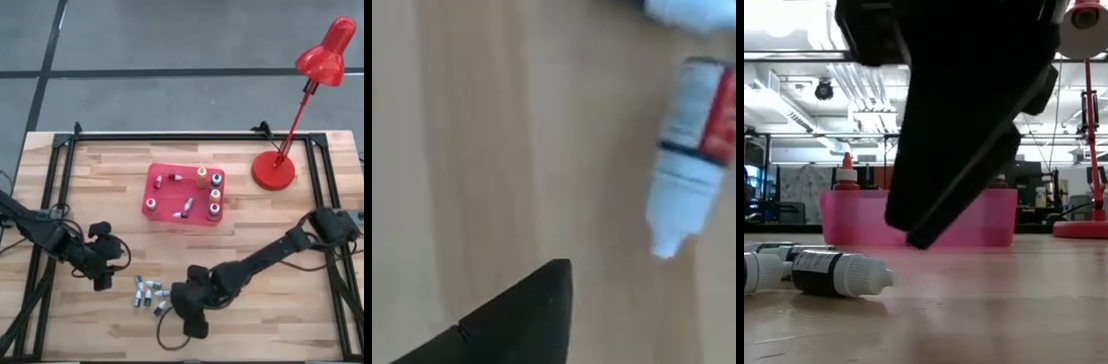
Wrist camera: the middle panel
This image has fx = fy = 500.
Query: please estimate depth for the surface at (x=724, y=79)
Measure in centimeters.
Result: About 11.1 centimetres.
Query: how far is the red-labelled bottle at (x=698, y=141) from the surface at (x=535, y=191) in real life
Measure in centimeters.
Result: About 5.1 centimetres.
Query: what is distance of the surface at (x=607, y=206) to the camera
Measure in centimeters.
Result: About 13.7 centimetres.
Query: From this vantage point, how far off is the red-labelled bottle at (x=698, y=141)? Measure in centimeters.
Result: About 11.3 centimetres.
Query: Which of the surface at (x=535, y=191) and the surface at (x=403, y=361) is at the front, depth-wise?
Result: The surface at (x=403, y=361).
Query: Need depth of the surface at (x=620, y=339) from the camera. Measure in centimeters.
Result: About 13.3 centimetres.
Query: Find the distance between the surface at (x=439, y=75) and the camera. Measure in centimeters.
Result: About 16.0 centimetres.
